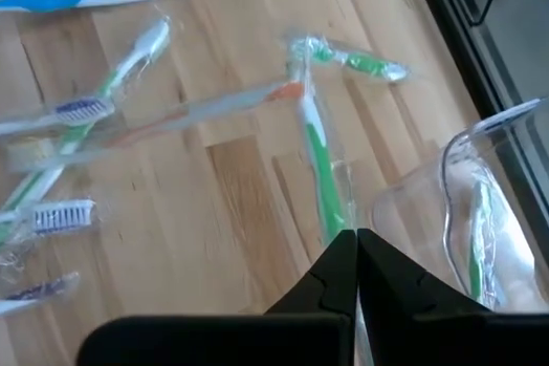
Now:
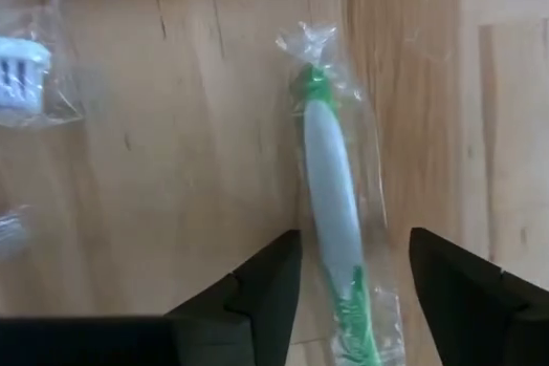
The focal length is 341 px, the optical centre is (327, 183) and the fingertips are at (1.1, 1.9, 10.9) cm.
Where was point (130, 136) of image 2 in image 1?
[121, 233]
